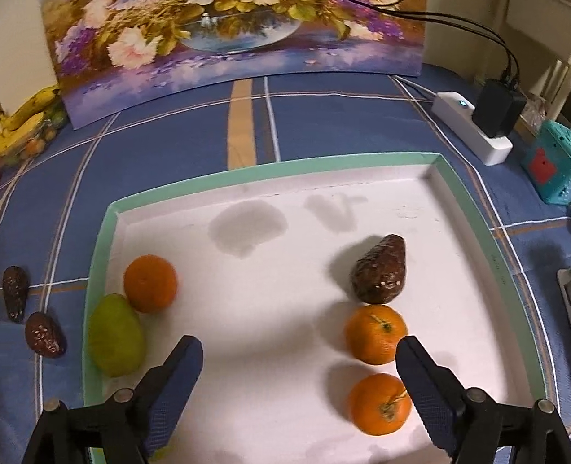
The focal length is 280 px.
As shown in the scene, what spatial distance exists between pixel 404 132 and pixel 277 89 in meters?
0.171

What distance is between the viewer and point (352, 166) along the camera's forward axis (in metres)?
0.217

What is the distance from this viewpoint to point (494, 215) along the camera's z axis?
209 millimetres

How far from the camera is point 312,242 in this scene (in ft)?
0.652

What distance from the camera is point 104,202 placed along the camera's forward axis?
0.781 feet

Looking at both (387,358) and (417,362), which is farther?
(387,358)

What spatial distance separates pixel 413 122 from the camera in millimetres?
289

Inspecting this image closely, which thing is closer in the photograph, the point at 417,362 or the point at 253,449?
the point at 417,362

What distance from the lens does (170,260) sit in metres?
0.196

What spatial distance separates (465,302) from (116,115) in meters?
0.498

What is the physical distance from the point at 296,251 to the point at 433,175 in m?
0.147

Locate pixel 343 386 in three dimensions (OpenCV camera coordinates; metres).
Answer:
(0.034, 0.091, 0.142)

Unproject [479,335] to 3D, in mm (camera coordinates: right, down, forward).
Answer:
(139, 70, 151)

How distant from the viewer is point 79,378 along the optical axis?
5.72 inches

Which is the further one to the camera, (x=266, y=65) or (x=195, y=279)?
(x=266, y=65)

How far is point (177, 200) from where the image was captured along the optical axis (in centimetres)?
21.3

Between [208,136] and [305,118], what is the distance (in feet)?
0.346

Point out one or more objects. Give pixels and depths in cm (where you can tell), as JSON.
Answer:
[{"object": "teal box", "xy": [561, 168]}, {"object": "power strip", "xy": [472, 126], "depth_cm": 25.5}, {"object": "dark brown avocado", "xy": [379, 269], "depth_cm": 15.3}, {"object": "green pear", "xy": [115, 334], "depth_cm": 13.2}]
